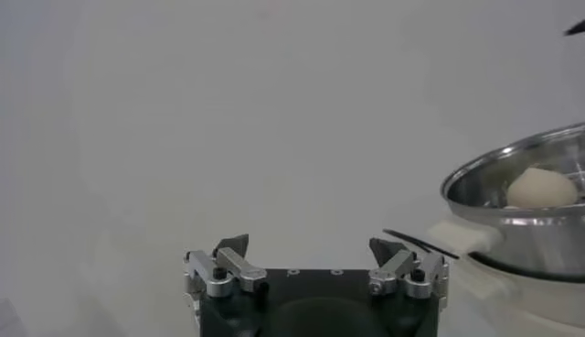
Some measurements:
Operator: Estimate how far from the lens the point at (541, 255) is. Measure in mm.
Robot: about 284 mm
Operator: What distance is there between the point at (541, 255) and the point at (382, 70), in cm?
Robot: about 44.7 cm
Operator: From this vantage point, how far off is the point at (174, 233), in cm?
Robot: about 57.5 cm
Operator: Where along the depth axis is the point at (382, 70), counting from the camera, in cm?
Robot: about 62.2 cm
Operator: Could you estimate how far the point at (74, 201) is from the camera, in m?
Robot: about 0.543 m
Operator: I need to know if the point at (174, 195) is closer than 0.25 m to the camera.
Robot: no
